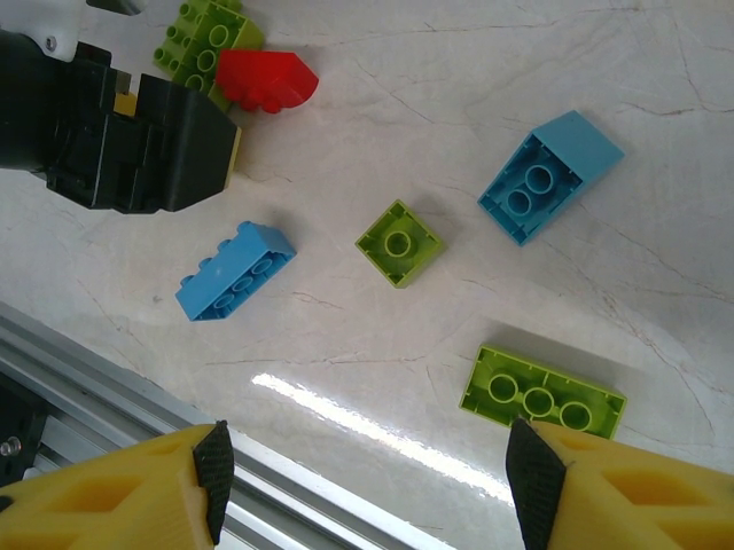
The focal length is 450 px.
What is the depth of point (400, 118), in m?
0.25
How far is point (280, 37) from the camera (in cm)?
27.3
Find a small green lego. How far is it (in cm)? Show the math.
Location: (401, 245)
Edges: (376, 222), (423, 269)
Apparent span = sqrt((423 - 376)^2 + (269 - 222)^2) = 66 px
True span ≈ 3.3 cm
Distance = focal length * true span / apparent span = 450 * 3.3 / 66 = 22.5 cm
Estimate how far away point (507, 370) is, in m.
0.21
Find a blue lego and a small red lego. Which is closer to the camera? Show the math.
Blue lego: pixel (564, 155), depth ≈ 18.4 cm
Small red lego: pixel (271, 80), depth ≈ 23.9 cm
Depths: 18.4 < 23.9
Answer: blue lego
